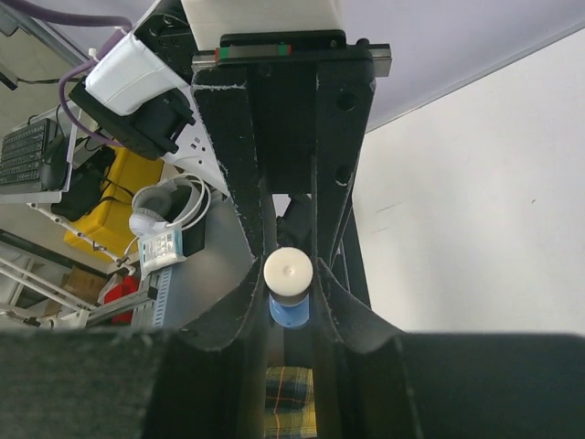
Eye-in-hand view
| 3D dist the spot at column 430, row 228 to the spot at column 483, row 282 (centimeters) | 12 |
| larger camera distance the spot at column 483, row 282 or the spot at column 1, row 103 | spot at column 1, row 103 |
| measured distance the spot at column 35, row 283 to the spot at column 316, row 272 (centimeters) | 288 |
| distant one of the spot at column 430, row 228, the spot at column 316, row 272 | spot at column 430, row 228 |
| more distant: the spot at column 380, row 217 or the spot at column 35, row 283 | spot at column 35, row 283 |
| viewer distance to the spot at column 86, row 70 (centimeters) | 41 |
